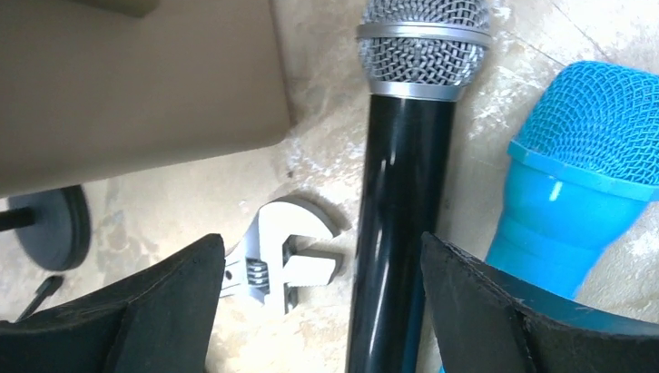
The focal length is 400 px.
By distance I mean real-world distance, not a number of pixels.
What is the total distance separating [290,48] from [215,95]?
71 millimetres

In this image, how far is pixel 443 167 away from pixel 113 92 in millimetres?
119

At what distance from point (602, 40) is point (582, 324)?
0.423ft

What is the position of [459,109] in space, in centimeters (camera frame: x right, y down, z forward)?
(5.8, -3.5, 17.8)

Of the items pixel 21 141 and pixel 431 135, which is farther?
pixel 431 135

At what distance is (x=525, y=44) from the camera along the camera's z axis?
6.38 inches

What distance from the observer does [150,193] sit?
0.945 ft

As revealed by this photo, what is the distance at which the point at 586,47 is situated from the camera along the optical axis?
0.15 meters

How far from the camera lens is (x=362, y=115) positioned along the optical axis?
0.20 m

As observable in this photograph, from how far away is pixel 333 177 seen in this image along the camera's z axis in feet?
0.70

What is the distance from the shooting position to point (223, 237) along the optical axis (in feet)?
0.85

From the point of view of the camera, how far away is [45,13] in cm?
9.9

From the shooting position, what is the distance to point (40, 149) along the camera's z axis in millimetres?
99

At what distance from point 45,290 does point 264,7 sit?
34.7 cm

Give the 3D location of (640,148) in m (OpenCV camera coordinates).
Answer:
(0.090, -0.011, 0.115)

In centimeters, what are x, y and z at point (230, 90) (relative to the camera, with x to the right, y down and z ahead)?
(-4.2, -4.0, 16.6)

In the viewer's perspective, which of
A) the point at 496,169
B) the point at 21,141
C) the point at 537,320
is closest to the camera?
the point at 537,320

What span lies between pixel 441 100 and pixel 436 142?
16 millimetres

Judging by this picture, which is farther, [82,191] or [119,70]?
[82,191]

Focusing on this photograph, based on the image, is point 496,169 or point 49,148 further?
point 496,169

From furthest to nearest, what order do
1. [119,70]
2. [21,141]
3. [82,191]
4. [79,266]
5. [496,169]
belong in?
[79,266]
[82,191]
[496,169]
[119,70]
[21,141]

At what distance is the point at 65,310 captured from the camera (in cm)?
7.7

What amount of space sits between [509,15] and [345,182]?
0.348 feet
